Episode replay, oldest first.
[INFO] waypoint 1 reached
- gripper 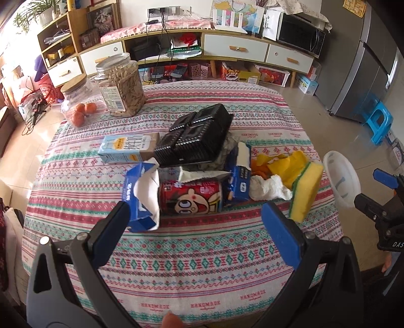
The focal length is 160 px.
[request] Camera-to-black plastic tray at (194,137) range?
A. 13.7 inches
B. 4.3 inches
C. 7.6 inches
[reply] C
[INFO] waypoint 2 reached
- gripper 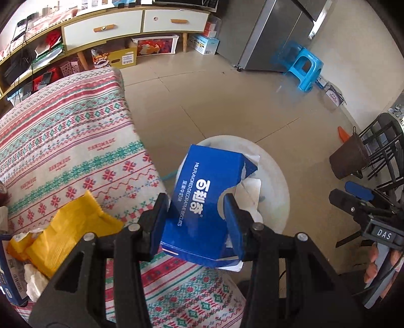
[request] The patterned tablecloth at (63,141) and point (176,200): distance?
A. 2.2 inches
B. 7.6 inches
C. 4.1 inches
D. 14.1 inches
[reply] B
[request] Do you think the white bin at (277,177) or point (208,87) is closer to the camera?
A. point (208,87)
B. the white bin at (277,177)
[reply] B
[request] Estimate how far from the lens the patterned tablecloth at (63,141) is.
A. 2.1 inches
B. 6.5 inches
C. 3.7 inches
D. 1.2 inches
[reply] B
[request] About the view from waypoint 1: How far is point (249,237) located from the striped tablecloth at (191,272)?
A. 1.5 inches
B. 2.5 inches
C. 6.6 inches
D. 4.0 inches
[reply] D
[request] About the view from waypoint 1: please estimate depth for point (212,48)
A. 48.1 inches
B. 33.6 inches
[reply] B
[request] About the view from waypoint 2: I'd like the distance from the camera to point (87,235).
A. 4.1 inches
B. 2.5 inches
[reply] B
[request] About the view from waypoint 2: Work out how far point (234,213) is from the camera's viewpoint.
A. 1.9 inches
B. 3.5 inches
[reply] B
